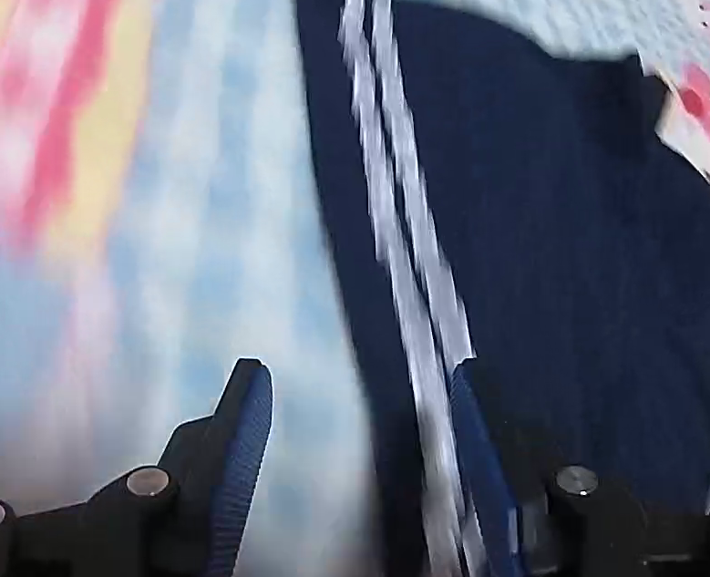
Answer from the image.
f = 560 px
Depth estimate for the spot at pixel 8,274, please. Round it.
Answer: 13 centimeters.
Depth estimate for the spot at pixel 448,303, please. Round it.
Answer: 20 centimeters.
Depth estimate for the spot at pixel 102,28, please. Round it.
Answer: 15 centimeters.
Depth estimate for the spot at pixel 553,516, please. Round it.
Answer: 7 centimeters.
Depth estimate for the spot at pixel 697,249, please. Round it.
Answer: 30 centimeters.
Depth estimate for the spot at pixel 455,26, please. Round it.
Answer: 26 centimeters.
